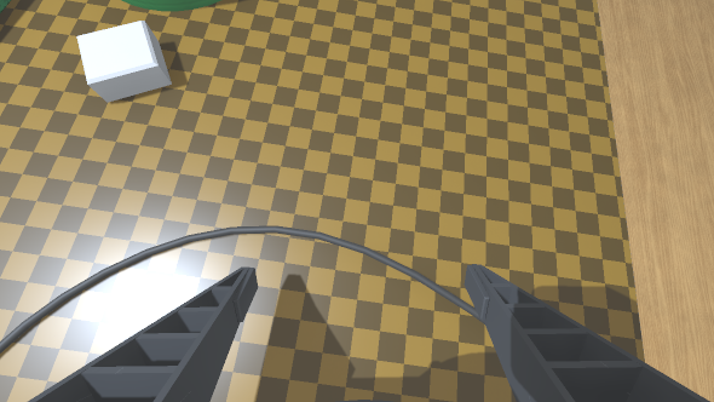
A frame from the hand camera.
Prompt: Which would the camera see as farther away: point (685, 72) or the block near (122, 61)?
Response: point (685, 72)

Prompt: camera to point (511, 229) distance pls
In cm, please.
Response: Depth: 18 cm.

